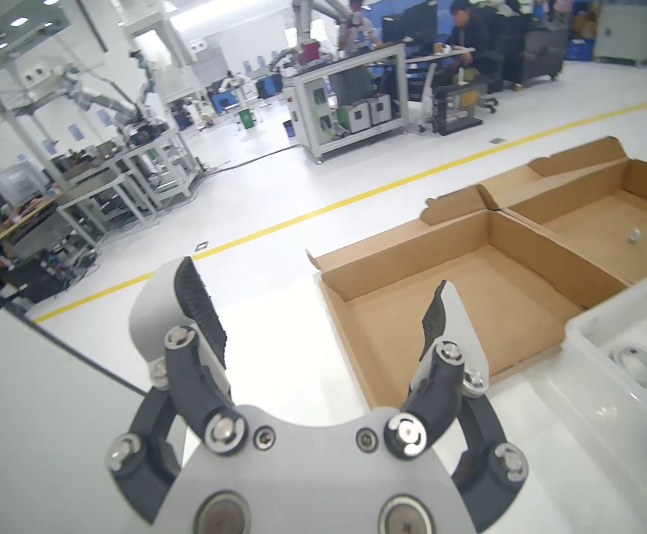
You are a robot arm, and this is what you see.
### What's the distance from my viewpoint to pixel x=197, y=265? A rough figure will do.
204 centimetres.

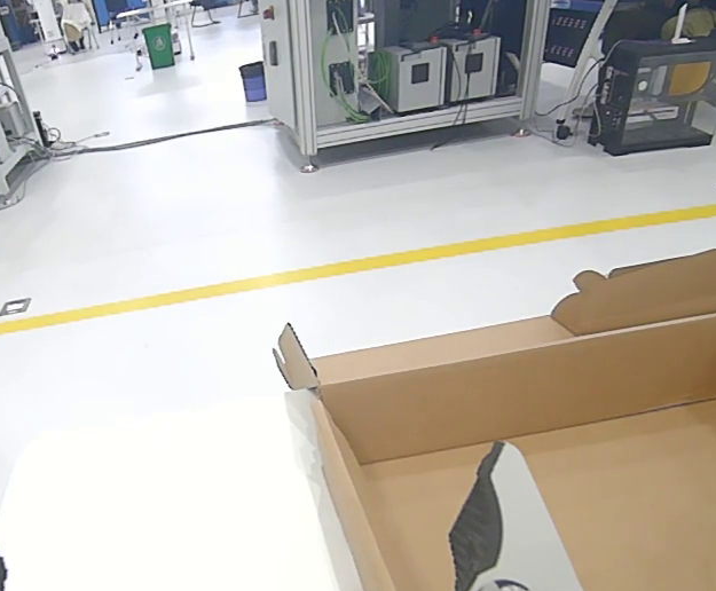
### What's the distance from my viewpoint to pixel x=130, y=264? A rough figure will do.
234 centimetres.

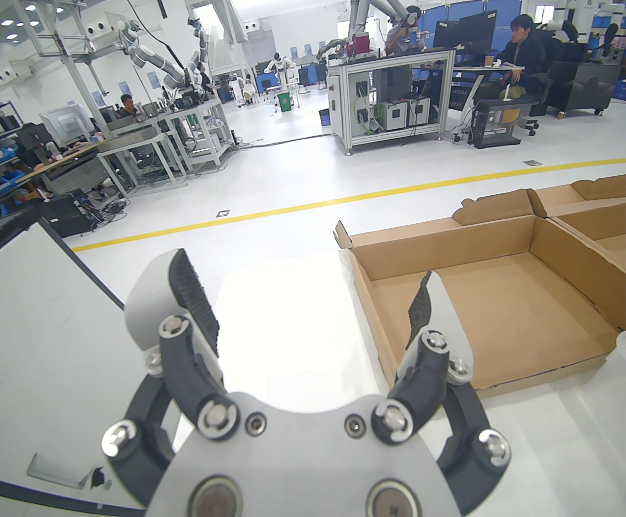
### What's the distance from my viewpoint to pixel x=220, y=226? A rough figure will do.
210 centimetres.

